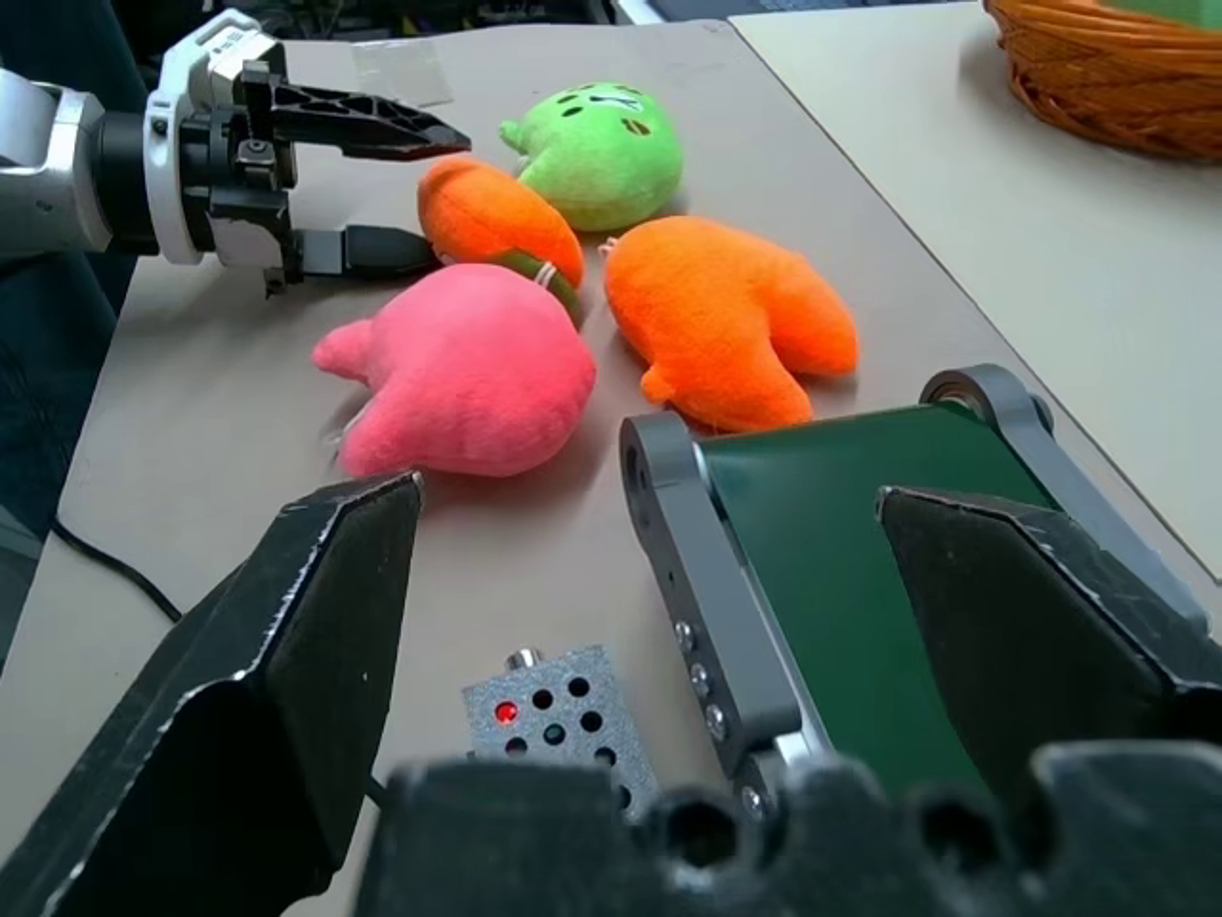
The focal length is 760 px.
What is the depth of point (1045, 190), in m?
0.424
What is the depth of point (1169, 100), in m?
0.408
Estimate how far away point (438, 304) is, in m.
0.267
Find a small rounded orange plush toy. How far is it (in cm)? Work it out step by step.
Location: (728, 314)
Opposite edges: (606, 277), (831, 373)
Size in the image = sqrt((831 - 606)^2 + (373 - 277)^2) = 245 px
Actual size: about 10.0 cm
Distance = focal length * actual size / size in the image = 760 * 10.0 / 245 = 31.0 cm
